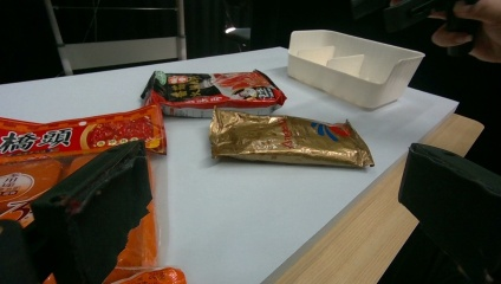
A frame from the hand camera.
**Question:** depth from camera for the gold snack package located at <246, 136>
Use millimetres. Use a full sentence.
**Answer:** The distance between the lens and the gold snack package located at <246, 136> is 302 millimetres.

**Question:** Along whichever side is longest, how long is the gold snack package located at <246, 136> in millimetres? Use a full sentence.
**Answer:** Judging from the image, the gold snack package located at <246, 136> is about 192 millimetres long.

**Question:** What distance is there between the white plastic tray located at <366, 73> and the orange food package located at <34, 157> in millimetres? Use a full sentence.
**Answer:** The actual distance between the white plastic tray located at <366, 73> and the orange food package located at <34, 157> is close to 579 millimetres.

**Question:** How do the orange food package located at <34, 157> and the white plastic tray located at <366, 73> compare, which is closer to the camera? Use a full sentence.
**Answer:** Between the orange food package located at <34, 157> and the white plastic tray located at <366, 73>, the lens is nearest to the orange food package.

